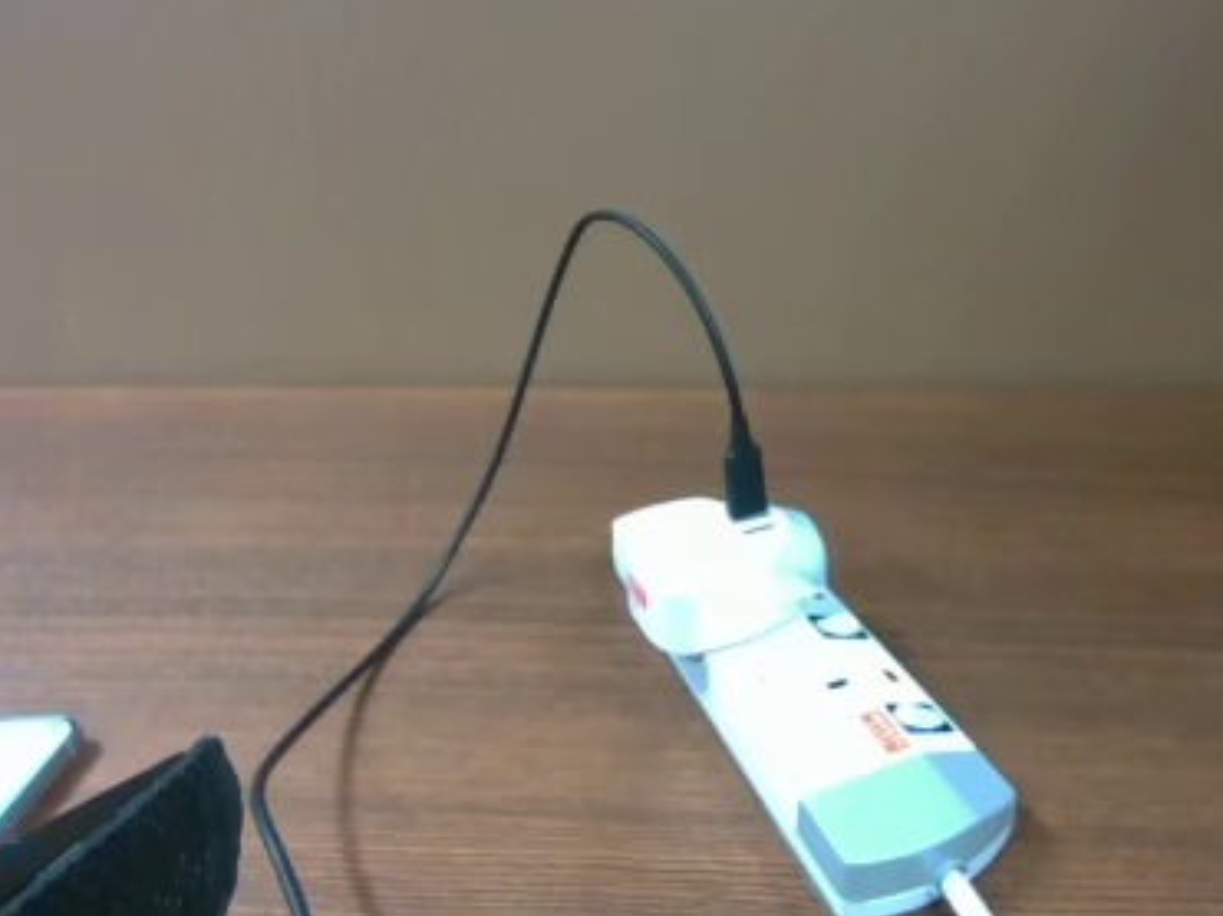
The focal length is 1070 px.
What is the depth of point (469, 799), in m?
0.348
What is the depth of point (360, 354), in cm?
65.1
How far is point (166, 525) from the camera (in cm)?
50.5
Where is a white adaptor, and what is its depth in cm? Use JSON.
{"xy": [885, 795], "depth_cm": 31.5}
